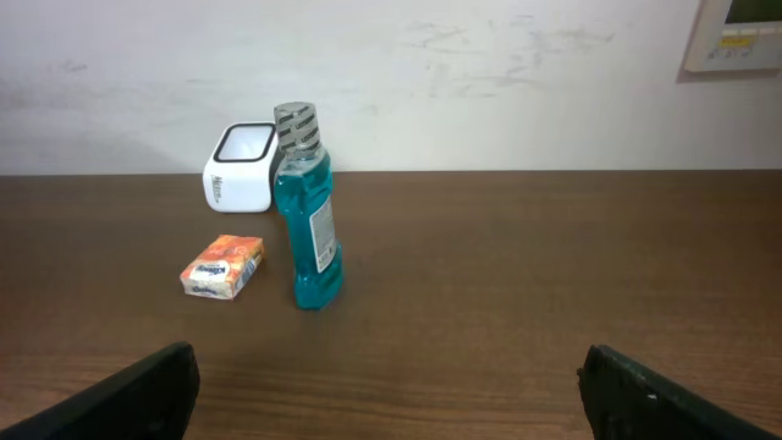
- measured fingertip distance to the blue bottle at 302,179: 22.0 cm
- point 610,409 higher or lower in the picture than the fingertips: lower
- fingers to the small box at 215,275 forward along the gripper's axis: 24.6 cm
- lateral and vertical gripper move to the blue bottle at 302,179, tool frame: left 6.5 cm, down 2.5 cm
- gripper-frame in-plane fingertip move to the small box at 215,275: left 16.5 cm, down 13.4 cm
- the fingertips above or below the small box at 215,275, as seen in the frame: below
